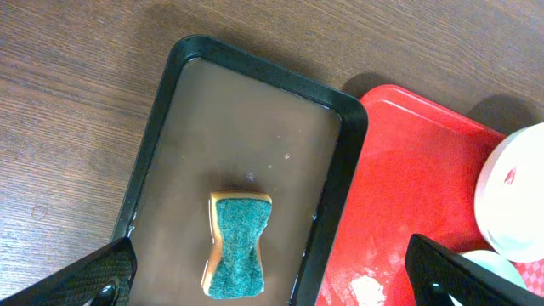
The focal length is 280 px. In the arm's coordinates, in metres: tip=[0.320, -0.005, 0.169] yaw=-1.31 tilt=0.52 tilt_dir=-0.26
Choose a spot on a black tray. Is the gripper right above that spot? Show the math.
Black tray: pixel (202, 47)
Where the gripper would land: (220, 186)
Gap right in the image ≈ -0.019 m
Gap up in the image ≈ 0.122 m
Image right, in the arm's axes = (cos(yaw), sin(yaw)) = (cos(-1.31), sin(-1.31)) = (0.258, -0.966)
Image up, in the arm's axes = (-sin(yaw), cos(yaw)) = (0.966, 0.258)
Move = gap right * image right + gap up * image up = -0.019 * (0.258, -0.966) + 0.122 * (0.966, 0.258) = (0.113, 0.050) m
Target = tip + move = (0.320, -0.005) + (0.113, 0.050) = (0.433, 0.045) m
Length of the move = sqrt(0.113^2 + 0.050^2) = 0.124 m
Lined up (within 0.02 m)? 0.124 >= 0.02, so no
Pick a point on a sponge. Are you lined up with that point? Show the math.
Sponge: pixel (240, 208)
Where the gripper would land: (220, 186)
Gap right in the image ≈ 0.015 m
Gap up in the image ≈ -0.016 m
Image right, in the arm's axes = (cos(yaw), sin(yaw)) = (cos(-1.31), sin(-1.31)) = (0.258, -0.966)
Image up, in the arm's axes = (-sin(yaw), cos(yaw)) = (0.966, 0.258)
Move = gap right * image right + gap up * image up = 0.015 * (0.258, -0.966) + (-0.016) * (0.966, 0.258) = (-0.012, -0.019) m
Target = tip + move = (0.320, -0.005) + (-0.012, -0.019) = (0.308, -0.024) m
Length of the move = sqrt((-0.012)^2 + (-0.019)^2) = 0.022 m
Lined up (within 0.02 m)? 0.022 >= 0.02, so no
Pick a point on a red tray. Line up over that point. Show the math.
Red tray: pixel (427, 148)
Where the gripper would land: (220, 186)
Gap right in the image ≈ 0.250 m
Gap up in the image ≈ 0.040 m
Image right, in the arm's axes = (cos(yaw), sin(yaw)) = (cos(-1.31), sin(-1.31)) = (0.258, -0.966)
Image up, in the arm's axes = (-sin(yaw), cos(yaw)) = (0.966, 0.258)
Move = gap right * image right + gap up * image up = 0.250 * (0.258, -0.966) + 0.040 * (0.966, 0.258) = (0.103, -0.231) m
Target = tip + move = (0.320, -0.005) + (0.103, -0.231) = (0.423, -0.236) m
Length of the move = sqrt(0.103^2 + (-0.231)^2) = 0.253 m
Lined up before the move (within 0.02 m)? 0.253 >= 0.02, so no
